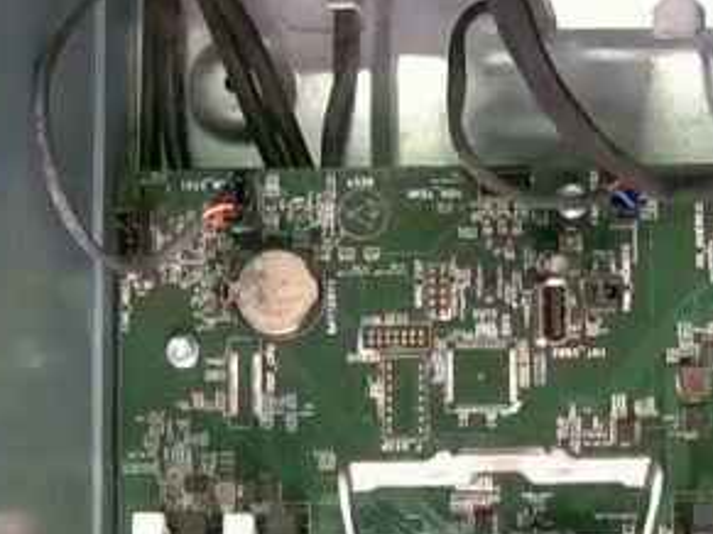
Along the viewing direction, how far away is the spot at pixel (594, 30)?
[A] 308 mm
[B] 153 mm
[B]
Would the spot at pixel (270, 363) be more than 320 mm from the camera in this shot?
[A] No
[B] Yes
[A]
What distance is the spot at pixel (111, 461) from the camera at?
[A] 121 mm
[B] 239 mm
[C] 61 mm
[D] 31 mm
[B]
